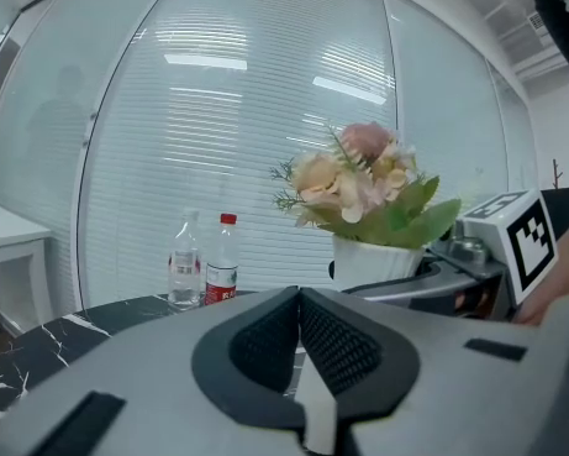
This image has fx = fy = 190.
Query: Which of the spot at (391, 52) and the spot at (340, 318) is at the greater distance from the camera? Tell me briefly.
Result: the spot at (391, 52)
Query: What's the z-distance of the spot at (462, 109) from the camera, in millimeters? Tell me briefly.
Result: Close to 592 millimeters.
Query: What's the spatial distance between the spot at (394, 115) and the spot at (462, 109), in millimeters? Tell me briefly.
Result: Estimated: 506 millimeters.
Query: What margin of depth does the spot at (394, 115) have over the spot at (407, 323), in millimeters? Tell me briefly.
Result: The spot at (394, 115) is farther by 510 millimeters.
